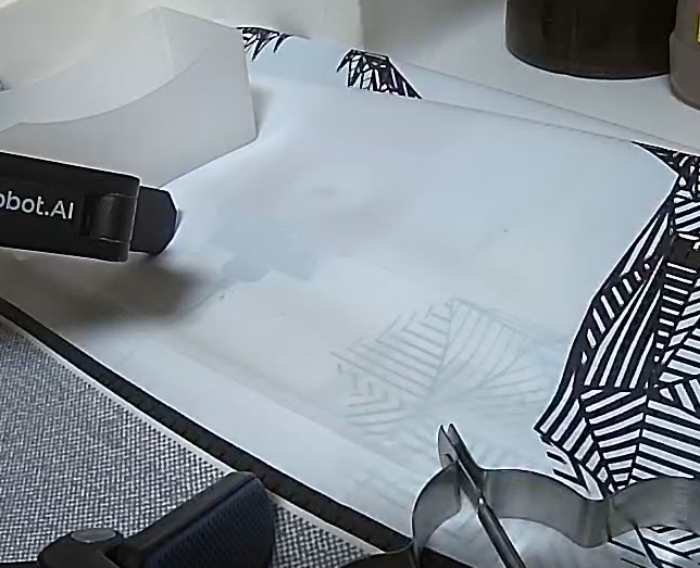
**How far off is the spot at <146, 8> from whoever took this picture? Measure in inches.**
14.9

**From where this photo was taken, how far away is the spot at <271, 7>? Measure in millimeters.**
335

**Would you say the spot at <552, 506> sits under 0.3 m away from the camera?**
yes

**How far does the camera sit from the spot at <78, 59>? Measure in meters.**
0.355

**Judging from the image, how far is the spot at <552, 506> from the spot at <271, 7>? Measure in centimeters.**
26.0

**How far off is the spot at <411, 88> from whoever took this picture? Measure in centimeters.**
28.4

